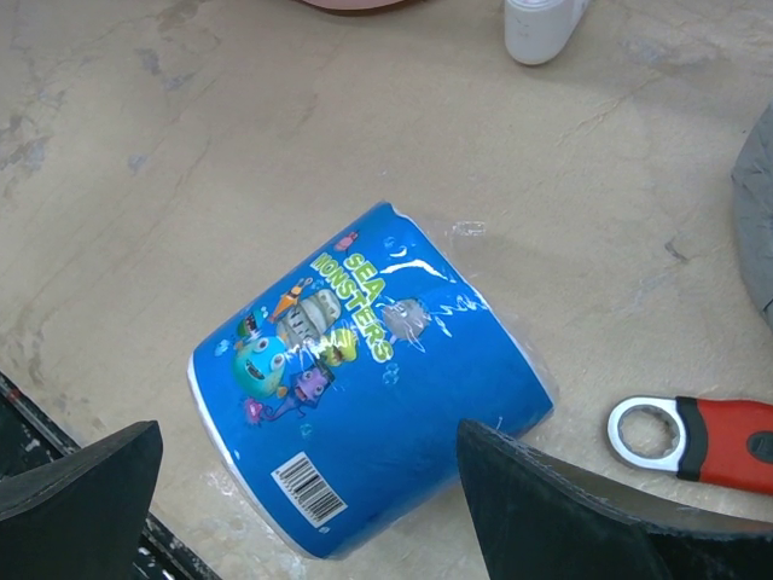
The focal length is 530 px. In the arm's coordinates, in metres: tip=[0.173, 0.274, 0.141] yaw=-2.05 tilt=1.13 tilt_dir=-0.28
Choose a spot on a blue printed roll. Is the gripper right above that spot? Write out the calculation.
Blue printed roll: at (368, 355)
Spot straight below the gripper: (336, 435)
Gap right in the picture ≈ 0.013 m
Gap up in the picture ≈ 0.025 m
Picture right, in the arm's axes = (cos(yaw), sin(yaw)) = (cos(-2.05), sin(-2.05)) = (-0.461, -0.887)
Picture up, in the arm's axes = (-sin(yaw), cos(yaw)) = (0.887, -0.461)
Move = gap right * picture right + gap up * picture up = 0.013 * (-0.461, -0.887) + 0.025 * (0.887, -0.461) = (0.016, -0.023) m
Target = tip + move = (0.173, 0.274) + (0.016, -0.023) = (0.189, 0.251) m
Length of the move = sqrt(0.016^2 + (-0.023)^2) = 0.028 m
Lined up (within 0.02 m)? 0.028 >= 0.02, so no
